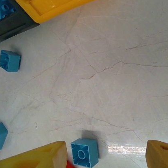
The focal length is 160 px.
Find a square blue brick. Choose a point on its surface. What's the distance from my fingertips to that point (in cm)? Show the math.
Where the fingertips would meet: pixel (105, 149), depth ≈ 9.3 cm
Square blue brick: pixel (84, 152), depth ≈ 21.3 cm
Ahead = object depth - fingertip depth = 21.3 - 9.3 = 12.0 cm
Right of the fingertips ≈ -2.7 cm
Down from the fingertips ≈ 5.0 cm
Total distance = sqrt(ahead^2 + right^2 + down^2) = sqrt(12.0^2 + (-2.7)^2 + 5.0^2) = 13.3 cm
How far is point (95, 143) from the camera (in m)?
0.222
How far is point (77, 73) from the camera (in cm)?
23.2
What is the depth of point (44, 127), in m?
0.285
